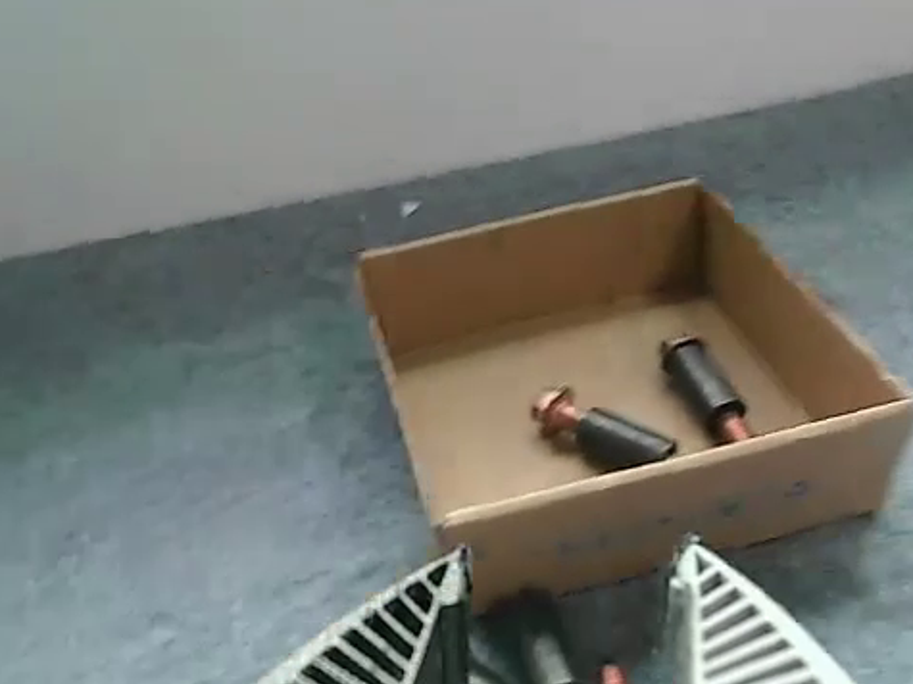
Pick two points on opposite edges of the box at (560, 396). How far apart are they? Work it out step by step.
True span ~ 16.7 cm
Opposite edges: (405, 438), (842, 322)
Span in the image = sqrt((842 - 405)**2 + (438 - 322)**2) = 452 px
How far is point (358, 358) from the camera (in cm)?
38.2
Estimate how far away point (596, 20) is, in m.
0.457
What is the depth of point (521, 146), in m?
0.495
